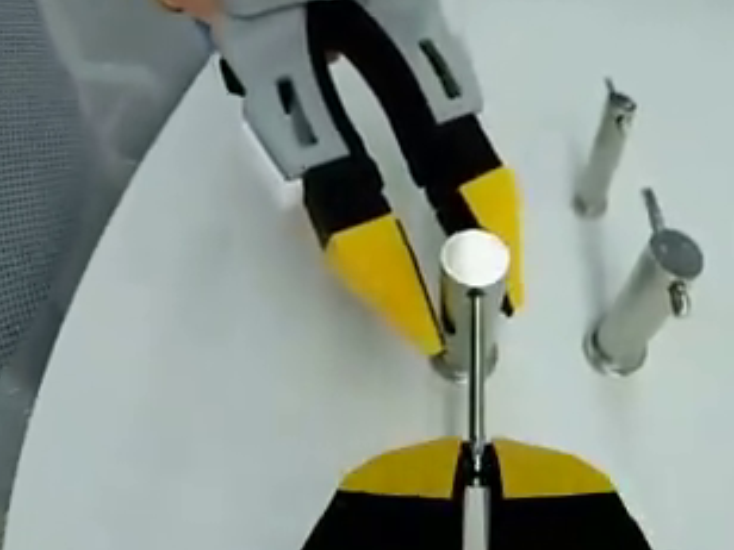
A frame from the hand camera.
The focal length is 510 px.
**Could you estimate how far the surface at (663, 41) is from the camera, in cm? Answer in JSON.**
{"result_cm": 31.4}

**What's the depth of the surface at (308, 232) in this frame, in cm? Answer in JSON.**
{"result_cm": 23.0}

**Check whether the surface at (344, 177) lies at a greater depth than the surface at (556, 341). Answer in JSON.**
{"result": false}

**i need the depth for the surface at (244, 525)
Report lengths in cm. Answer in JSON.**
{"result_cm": 15.8}

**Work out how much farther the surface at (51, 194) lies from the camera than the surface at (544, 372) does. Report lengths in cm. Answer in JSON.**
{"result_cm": 6.5}

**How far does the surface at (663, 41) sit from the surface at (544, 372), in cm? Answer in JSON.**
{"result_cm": 30.3}

